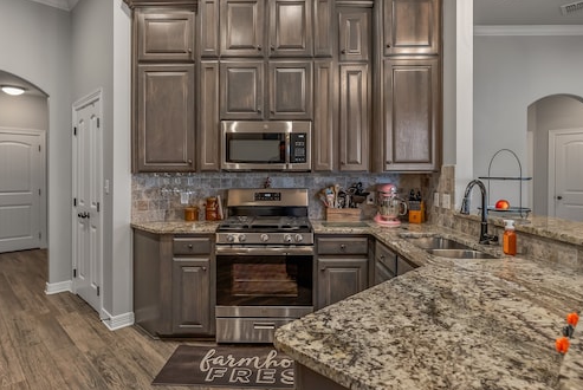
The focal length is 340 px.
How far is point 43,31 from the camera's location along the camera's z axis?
350 centimetres

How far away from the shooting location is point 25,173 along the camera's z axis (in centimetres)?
579

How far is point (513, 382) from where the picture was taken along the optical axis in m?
0.72

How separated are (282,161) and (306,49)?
3.29ft

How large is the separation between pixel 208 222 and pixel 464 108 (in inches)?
90.4

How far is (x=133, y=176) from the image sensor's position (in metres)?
3.03

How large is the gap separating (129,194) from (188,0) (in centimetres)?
179

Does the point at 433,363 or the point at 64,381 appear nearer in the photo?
the point at 433,363

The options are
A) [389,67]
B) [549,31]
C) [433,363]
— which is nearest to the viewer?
[433,363]

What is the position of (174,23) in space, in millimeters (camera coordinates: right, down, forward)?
(-1039, -1525, 2901)

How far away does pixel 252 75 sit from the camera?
2932mm

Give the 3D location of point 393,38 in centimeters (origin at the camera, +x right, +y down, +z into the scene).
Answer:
(86, -134, 289)

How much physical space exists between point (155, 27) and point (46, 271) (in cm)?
375

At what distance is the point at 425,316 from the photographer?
3.42 feet

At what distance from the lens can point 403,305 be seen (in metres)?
1.13

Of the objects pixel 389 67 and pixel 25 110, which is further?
pixel 25 110

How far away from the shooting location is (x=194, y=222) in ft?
9.91

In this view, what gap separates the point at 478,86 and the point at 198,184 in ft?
13.3

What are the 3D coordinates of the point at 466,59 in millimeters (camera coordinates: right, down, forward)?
(1341, -1049, 2645)

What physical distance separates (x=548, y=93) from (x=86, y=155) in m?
5.88

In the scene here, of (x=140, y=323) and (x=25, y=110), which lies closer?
(x=140, y=323)

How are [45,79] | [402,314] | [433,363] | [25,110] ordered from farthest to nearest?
[25,110]
[45,79]
[402,314]
[433,363]

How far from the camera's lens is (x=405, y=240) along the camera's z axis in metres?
2.41
